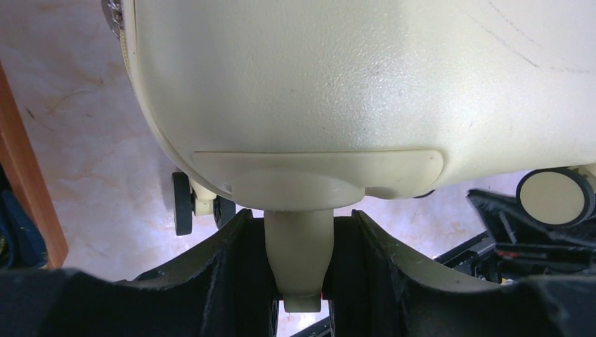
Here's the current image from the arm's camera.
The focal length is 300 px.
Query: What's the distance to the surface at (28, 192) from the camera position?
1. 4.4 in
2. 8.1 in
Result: 2
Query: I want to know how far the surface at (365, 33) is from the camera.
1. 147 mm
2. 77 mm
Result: 2
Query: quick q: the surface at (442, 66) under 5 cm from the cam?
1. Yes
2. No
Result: 2
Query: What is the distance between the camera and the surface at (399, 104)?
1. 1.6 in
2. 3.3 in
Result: 2
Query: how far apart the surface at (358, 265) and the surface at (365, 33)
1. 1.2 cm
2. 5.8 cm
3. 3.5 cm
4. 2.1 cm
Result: 2
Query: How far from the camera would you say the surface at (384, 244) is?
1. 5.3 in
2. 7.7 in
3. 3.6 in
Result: 3
